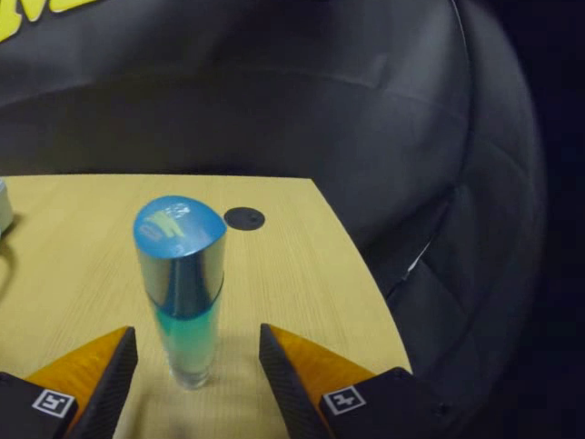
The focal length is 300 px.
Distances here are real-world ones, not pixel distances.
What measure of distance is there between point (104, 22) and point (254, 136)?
39.2cm

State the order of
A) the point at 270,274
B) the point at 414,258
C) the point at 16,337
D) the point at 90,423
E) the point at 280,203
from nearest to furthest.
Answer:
the point at 90,423 < the point at 16,337 < the point at 270,274 < the point at 280,203 < the point at 414,258

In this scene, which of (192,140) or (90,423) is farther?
(192,140)

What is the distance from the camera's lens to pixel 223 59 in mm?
461

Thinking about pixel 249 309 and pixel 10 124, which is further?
pixel 10 124

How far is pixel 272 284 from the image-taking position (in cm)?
31.6

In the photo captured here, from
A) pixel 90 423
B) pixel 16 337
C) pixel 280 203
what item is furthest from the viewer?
pixel 280 203

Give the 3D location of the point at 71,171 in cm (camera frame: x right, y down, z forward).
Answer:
(-46.0, -12.5, 50.0)

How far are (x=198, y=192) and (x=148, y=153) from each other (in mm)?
168

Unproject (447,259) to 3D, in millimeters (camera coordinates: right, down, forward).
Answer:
(457, 119, 766)

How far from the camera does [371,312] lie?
29.8cm

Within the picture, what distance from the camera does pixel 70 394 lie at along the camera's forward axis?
60mm

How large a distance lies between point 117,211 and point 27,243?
150 millimetres

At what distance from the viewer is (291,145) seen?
0.59 meters

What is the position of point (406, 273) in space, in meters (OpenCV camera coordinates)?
(0.380, 0.184, 0.903)

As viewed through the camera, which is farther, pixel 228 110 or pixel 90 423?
pixel 228 110

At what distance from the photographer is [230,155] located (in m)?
0.57

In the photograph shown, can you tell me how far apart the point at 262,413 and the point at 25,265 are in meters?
0.33

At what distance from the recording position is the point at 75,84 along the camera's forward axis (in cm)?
40.3

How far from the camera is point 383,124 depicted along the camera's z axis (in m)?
0.60

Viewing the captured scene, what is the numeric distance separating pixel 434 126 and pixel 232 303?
2.118 feet

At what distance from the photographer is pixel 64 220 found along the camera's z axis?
1.123 feet

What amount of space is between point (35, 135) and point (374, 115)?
0.73 metres
